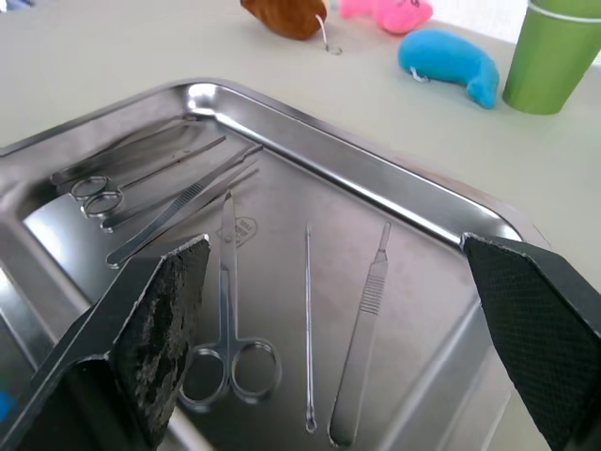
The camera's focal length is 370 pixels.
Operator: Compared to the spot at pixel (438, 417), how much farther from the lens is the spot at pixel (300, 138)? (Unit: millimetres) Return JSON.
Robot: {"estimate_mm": 114}
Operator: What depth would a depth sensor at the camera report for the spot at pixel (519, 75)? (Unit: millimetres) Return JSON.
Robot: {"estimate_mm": 326}
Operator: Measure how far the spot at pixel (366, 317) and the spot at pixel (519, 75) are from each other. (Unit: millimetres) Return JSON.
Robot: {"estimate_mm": 281}
